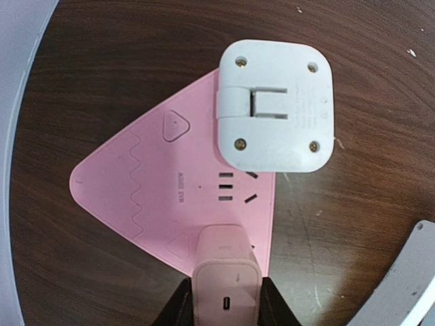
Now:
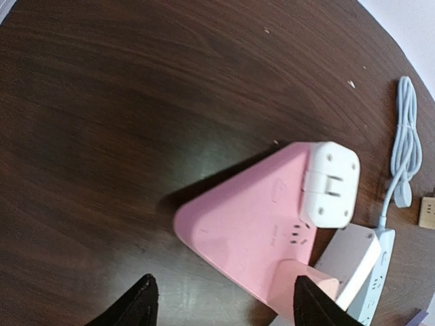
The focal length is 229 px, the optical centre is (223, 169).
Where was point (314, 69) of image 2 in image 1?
[365, 43]
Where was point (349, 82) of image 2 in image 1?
[409, 51]
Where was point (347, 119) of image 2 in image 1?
[414, 96]
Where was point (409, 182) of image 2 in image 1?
out of view
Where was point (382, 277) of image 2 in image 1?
out of view
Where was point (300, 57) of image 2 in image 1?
[346, 32]
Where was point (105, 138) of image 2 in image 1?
hidden
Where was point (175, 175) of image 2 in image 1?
hidden
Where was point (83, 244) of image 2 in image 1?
[137, 268]
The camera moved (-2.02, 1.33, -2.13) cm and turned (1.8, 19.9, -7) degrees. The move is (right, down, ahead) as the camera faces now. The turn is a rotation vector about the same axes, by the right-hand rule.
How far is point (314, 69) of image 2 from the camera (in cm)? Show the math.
Same point in image 1: (365, 43)
Lens distortion: too large to triangulate
Depth ≈ 21.3 cm
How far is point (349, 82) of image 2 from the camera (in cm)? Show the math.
Same point in image 1: (409, 51)
Lens distortion: too large to triangulate
Depth ≈ 23.5 cm
